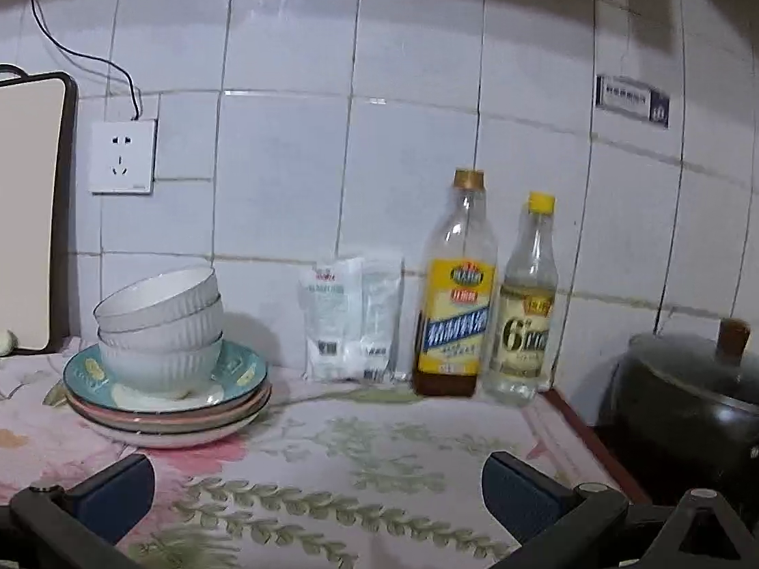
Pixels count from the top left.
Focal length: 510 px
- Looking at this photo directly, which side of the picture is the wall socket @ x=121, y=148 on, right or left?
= left
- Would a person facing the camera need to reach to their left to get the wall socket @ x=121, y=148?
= no
